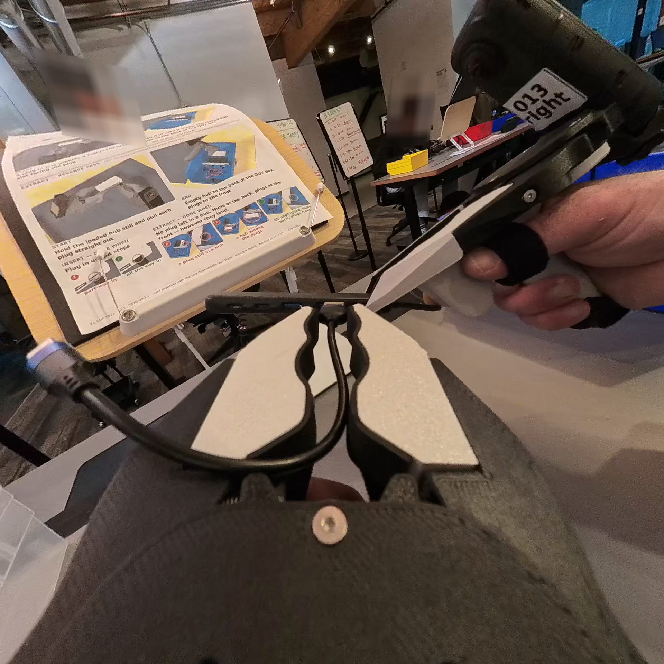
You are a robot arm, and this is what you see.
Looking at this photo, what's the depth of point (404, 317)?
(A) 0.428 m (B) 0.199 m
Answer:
A
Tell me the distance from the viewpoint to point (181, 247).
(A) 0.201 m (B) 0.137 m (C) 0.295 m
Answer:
C
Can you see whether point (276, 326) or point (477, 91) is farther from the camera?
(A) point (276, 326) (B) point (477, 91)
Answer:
B
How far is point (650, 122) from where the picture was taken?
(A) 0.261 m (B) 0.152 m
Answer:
B
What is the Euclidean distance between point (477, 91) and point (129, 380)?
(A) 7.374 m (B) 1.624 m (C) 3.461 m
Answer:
C
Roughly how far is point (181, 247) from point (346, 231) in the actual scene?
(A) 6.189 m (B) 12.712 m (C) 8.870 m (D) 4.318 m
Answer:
D
